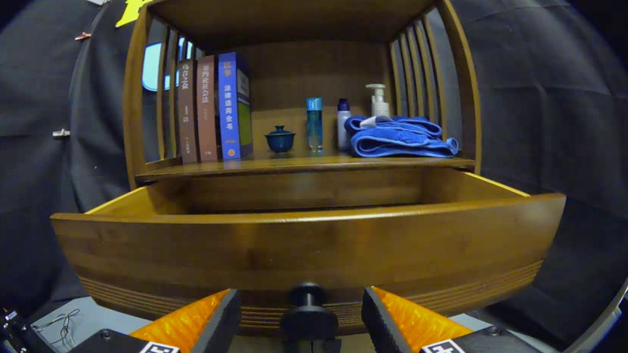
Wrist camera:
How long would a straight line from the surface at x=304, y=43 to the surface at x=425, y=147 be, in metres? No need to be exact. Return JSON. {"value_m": 0.50}
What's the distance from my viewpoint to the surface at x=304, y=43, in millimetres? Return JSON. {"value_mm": 617}
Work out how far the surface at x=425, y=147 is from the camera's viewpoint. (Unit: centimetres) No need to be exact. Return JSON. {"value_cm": 37}
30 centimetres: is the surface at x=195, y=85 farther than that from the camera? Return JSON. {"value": true}
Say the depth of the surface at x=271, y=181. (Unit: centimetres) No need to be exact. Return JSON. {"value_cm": 41}
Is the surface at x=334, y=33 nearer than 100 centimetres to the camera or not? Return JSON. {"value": true}
